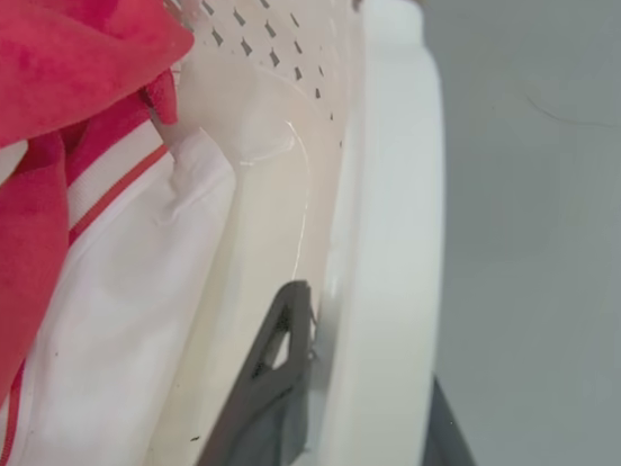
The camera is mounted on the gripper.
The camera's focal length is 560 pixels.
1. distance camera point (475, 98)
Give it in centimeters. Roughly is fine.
23 cm
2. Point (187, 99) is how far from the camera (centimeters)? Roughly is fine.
18 cm
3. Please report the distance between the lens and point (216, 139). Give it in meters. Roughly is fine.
0.19 m
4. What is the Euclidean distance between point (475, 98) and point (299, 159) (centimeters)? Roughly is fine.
9 cm
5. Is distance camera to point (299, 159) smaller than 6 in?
No
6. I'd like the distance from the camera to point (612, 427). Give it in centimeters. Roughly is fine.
23 cm
